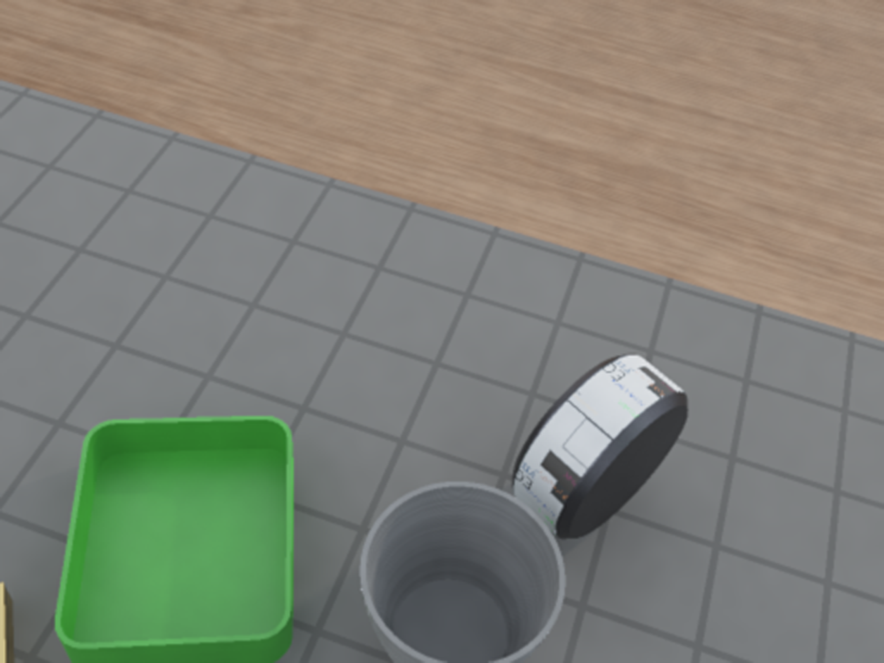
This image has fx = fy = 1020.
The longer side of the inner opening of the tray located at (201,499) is 10.4cm.
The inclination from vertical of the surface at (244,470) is 90 degrees.
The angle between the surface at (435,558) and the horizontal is 74 degrees.
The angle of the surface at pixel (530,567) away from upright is 12 degrees.
